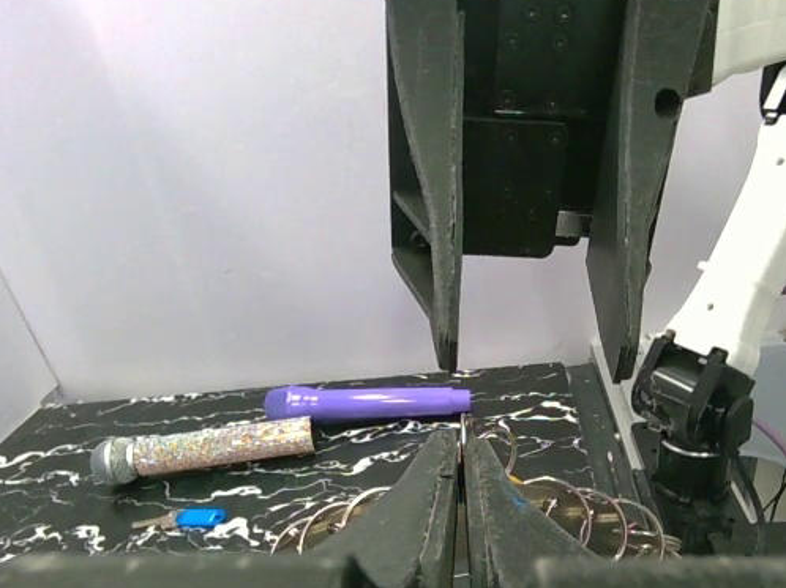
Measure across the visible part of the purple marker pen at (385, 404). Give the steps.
True size ~ 23.2 cm
Opposite edges: (264, 403), (469, 406)
Apparent size = sqrt((469 - 264)**2 + (406 - 403)**2) = 205 px
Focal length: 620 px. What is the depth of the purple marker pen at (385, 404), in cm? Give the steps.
Depth = focal length * true size / apparent size = 620 * 23.2 / 205 = 70.2 cm
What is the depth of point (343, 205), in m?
0.72
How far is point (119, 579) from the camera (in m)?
0.03
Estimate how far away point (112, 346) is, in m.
0.82
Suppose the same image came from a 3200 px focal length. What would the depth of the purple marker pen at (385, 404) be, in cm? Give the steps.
Depth = focal length * true size / apparent size = 3200 * 23.2 / 205 = 362.1 cm
